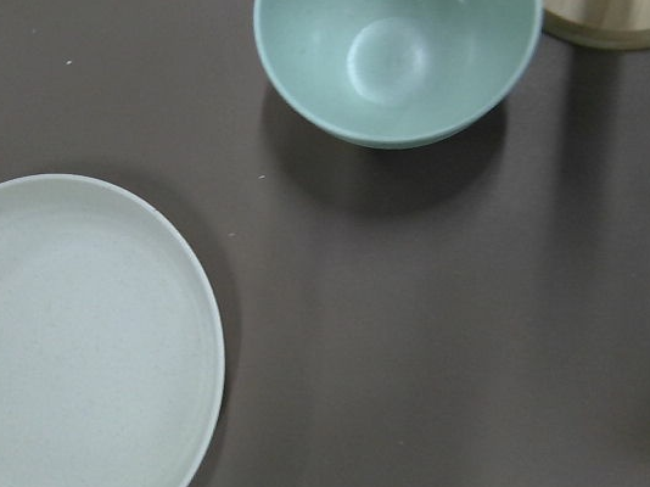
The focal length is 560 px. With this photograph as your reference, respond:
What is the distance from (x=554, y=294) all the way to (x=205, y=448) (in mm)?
189

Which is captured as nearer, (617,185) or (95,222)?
(617,185)

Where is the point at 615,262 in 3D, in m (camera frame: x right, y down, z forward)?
(0.146, 0.009, 0.280)

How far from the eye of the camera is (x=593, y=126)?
0.293 m

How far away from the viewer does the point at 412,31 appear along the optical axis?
309 mm

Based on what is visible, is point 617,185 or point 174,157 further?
point 174,157

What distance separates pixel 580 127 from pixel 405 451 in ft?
0.625

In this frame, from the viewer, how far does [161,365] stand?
0.305 metres

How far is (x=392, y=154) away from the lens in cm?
30.6

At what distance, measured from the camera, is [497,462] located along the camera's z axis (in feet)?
0.896

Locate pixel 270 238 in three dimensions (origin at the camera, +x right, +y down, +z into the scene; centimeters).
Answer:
(-3.0, -0.3, 30.9)

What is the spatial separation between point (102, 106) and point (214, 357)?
166 mm

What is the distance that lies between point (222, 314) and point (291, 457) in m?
0.082

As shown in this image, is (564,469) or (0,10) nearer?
(564,469)

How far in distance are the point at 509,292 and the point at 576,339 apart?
1.53 inches

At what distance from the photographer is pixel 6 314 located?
323mm

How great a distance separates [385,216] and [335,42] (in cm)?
9.9

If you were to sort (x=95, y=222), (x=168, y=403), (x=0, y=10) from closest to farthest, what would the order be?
(x=168, y=403)
(x=95, y=222)
(x=0, y=10)

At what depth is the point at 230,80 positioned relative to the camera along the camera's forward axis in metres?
0.328

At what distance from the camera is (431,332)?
0.944ft

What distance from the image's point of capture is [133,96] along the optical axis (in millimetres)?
336

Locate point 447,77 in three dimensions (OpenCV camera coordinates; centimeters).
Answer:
(6.6, -8.9, 30.1)

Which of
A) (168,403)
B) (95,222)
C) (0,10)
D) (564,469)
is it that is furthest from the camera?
(0,10)
